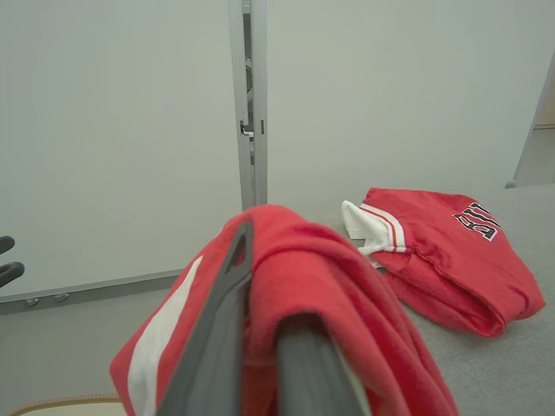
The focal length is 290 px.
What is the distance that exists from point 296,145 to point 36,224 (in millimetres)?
708

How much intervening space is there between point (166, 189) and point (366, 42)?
63.3cm

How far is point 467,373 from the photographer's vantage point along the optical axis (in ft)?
0.825

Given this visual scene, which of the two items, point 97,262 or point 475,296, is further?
point 97,262

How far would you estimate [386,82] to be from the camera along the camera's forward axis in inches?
30.74

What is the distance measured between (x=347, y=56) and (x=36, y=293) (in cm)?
105.4

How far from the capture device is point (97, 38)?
556 millimetres

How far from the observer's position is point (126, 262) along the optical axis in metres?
0.767

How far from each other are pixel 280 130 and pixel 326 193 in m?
0.241

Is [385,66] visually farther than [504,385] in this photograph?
Yes

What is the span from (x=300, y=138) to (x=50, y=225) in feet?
2.277

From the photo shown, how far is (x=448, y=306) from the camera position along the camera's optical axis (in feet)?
0.939

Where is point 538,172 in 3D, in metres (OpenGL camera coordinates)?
(1.622, 0.222, -1.855)

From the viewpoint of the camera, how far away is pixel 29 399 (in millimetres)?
532

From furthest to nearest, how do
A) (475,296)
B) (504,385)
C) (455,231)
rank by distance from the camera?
(455,231)
(475,296)
(504,385)

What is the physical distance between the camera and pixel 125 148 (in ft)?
2.150

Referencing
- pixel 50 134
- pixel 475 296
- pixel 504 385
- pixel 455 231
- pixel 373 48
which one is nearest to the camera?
pixel 504 385

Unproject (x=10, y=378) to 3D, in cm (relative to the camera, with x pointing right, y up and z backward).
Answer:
(-61.1, -39.5, -56.8)

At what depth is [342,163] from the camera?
0.841 metres

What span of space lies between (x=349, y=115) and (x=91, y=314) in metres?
0.916

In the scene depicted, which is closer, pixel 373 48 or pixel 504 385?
pixel 504 385

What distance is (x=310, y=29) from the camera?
67.3 centimetres

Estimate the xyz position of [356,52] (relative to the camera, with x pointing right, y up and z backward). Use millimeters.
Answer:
(198, 392, -725)
